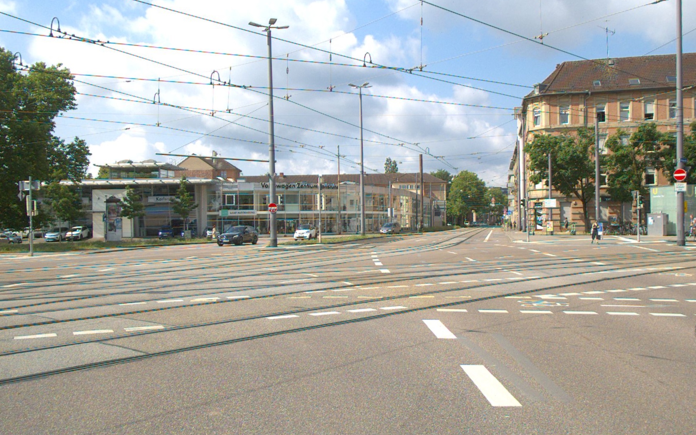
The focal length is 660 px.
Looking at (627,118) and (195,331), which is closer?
(195,331)

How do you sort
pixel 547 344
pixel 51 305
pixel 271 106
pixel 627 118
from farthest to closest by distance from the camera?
pixel 627 118
pixel 271 106
pixel 51 305
pixel 547 344

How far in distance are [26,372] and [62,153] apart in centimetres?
6134

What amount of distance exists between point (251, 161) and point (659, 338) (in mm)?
36167

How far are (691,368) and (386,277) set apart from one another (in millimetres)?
11080

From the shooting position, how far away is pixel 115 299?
13147 mm

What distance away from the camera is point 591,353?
24.8 ft

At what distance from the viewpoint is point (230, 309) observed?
11.4 metres

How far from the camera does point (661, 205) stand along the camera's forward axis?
57320 millimetres

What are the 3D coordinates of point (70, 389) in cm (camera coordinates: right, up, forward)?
(-248, -146, 585)

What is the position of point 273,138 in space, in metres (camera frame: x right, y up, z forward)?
(-4.83, 4.87, 42.45)

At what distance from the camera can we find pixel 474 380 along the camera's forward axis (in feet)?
20.9

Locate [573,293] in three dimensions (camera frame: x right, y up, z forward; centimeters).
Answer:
(449, -145, 1311)

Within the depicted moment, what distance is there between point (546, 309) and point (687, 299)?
335 cm

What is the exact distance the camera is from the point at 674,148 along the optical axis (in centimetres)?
6705

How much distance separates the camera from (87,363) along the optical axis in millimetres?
6993

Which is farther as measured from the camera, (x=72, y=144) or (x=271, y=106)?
(x=72, y=144)

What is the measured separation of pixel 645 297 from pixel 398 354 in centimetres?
733

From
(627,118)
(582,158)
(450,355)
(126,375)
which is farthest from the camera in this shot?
(627,118)

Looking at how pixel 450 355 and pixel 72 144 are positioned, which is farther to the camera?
pixel 72 144

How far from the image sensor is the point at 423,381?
6.22 meters

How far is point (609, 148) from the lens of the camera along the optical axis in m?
71.1

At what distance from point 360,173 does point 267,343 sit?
5642 cm
